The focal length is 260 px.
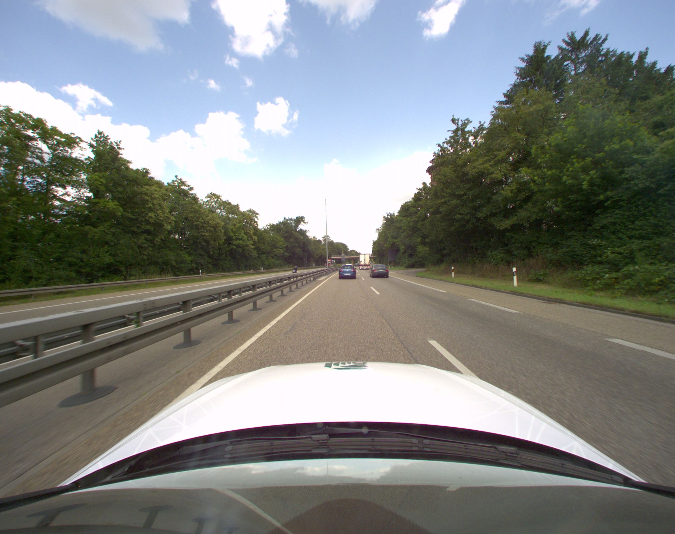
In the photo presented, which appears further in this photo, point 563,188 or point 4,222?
point 4,222

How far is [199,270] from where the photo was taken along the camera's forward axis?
118 ft

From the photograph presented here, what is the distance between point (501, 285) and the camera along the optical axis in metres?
14.4

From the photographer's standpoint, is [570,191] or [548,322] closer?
[548,322]

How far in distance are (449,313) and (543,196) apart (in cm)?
1229

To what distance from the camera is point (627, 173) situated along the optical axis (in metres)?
10.2

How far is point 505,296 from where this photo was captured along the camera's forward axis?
1166 cm

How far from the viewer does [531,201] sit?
16530 mm

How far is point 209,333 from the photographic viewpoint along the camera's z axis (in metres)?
6.24

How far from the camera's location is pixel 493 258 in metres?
20.6

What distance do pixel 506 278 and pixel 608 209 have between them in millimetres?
6508

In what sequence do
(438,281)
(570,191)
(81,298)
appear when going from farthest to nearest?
(438,281), (81,298), (570,191)

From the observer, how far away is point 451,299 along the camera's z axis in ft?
35.1

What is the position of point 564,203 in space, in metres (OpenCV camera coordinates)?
(11.48, -3.17, 12.93)

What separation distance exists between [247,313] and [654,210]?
15967mm

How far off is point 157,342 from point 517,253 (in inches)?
801

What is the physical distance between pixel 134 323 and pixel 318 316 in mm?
4484

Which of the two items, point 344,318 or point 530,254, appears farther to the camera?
point 530,254

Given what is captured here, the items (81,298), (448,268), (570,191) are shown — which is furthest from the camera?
(448,268)

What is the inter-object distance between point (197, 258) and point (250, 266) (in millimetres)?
17135

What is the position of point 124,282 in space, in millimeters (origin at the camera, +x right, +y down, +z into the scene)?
(-16245, 1144, 20255)

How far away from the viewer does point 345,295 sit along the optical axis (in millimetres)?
12462

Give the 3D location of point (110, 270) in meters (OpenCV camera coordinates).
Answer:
(-19.01, 0.28, 22.23)
